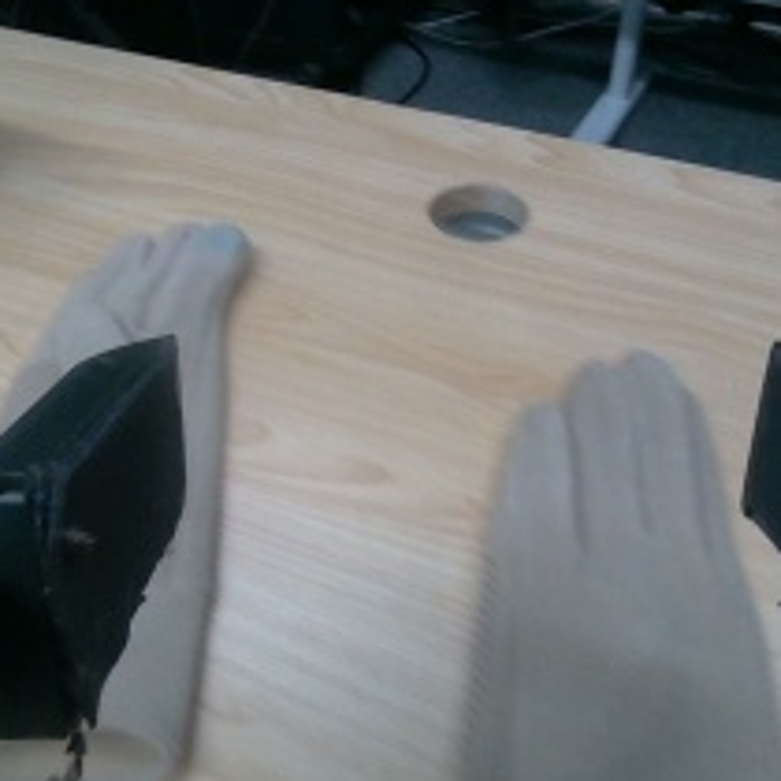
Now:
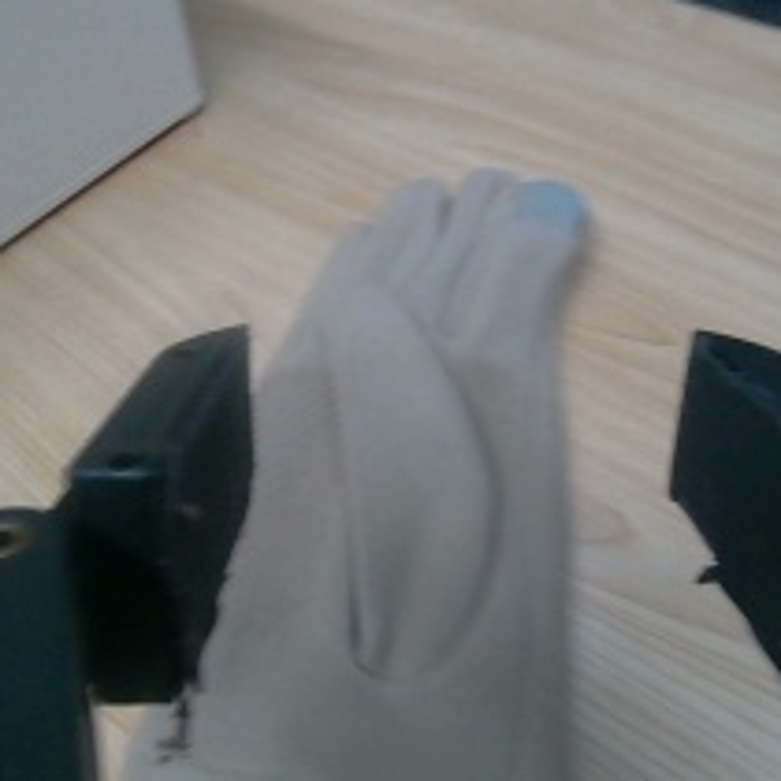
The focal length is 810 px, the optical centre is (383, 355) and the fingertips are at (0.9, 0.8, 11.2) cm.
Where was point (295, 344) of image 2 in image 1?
[37, 349]
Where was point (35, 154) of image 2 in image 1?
out of view
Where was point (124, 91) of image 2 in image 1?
out of view
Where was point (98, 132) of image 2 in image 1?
out of view
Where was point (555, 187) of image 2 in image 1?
[227, 228]
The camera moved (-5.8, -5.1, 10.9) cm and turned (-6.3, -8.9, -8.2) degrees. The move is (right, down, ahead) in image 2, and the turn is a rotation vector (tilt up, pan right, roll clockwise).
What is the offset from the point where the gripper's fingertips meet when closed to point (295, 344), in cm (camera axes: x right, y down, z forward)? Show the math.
In image 1: (37, 349)
Lens distortion: small
With the camera's turn undone = (37, 349) rotated by (6.3, 8.9, 8.2) degrees = (185, 224)
Shift in y = 224 − 344 = -120 px
Pixels from centre = 224 − 355 = -131 px
Depth = (focal length × move down − pixels from centre × move ahead) ÷ shift = (810 × (-5.1) − (-131) × 10.9) ÷ (-120) = (-4131 − (-1427.9)) ÷ (-120) = -2703.1 ÷ (-120) = 22.5 cm
Right of the camera = (x − centre x) × depth ÷ focal length = (295 − 383) × 22.5 ÷ 810 = -2.4 cm
Down from the camera = (y − centre y) × depth ÷ focal length = (344 − 355) × 22.5 ÷ 810 = -0.3 cm
Offset = (right, down, depth) − fingertips = (-2.4, -0.3, 22.5) − (0.9, 0.8, 11.2) = (-3.3, -1.1, 11.3) cm
Is that point where the fingertips would close? no
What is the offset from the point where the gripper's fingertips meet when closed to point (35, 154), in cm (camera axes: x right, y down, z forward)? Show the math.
In image 1: out of view, so can't triangulate
Depth by eye ≈ 26.6 cm
Right of the camera = (x − centre x) × depth ÷ focal length = (35 − 383) × 26.6 ÷ 810 = -11.4 cm
Down from the camera = (y − centre y) × depth ÷ focal length = (154 − 355) × 26.6 ÷ 810 = -6.6 cm
Offset = (right, down, depth) − fingertips = (-11.4, -6.6, 26.6) − (0.9, 0.8, 11.2) = (-12.3, -7.4, 15.4) cm
Is that point where the fingertips would close? no
